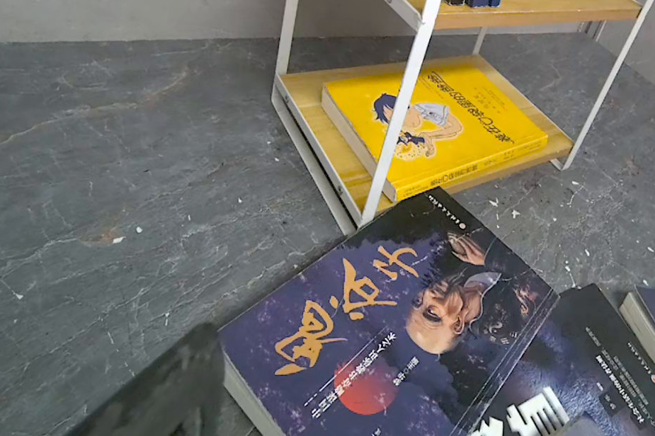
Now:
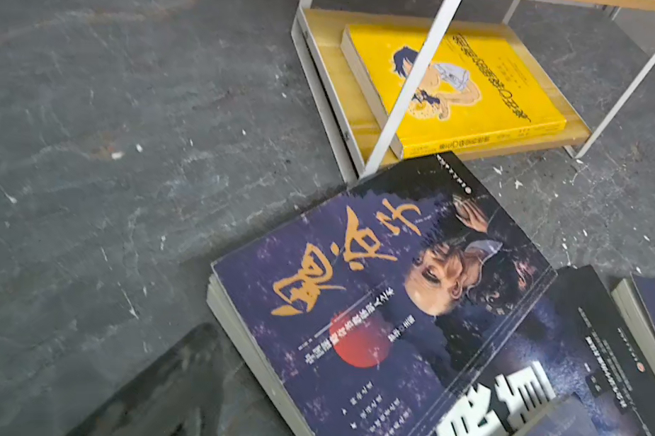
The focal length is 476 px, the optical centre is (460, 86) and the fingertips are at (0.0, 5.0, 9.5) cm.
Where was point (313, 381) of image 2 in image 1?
[320, 434]
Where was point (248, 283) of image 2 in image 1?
[250, 347]
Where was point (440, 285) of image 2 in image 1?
[441, 323]
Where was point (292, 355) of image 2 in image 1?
[298, 412]
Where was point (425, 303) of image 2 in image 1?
[428, 343]
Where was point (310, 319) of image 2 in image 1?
[314, 374]
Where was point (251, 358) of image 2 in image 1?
[259, 420]
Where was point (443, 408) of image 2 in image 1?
out of view
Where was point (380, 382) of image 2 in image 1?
[388, 427]
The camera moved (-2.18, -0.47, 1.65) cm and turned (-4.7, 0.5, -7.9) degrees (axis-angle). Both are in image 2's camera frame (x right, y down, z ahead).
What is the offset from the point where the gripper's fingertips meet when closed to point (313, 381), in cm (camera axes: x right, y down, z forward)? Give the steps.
Same point in image 1: (320, 434)
Lens distortion: small, but non-square pixels can throw off triangulation
Depth by eye ~ 26.3 cm
Right of the camera ~ -8.2 cm
Down from the camera ~ 15.3 cm
Offset = (right, down, depth) - fingertips = (-8.2, 15.3, 26.3) - (0.0, 5.0, 9.5) = (-8.2, 10.3, 16.8) cm
If I closed now, would that point be between the fingertips? no
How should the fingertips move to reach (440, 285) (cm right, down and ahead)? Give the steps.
Same point in image 1: (441, 323)
Lens distortion: small, but non-square pixels can throw off triangulation
Depth by eye ~ 33.8 cm
Right of the camera ~ -1.5 cm
Down from the camera ~ 13.3 cm
Offset = (right, down, depth) - fingertips = (-1.5, 13.3, 33.8) - (0.0, 5.0, 9.5) = (-1.5, 8.3, 24.3) cm
If I closed now, would that point be between the fingertips? no
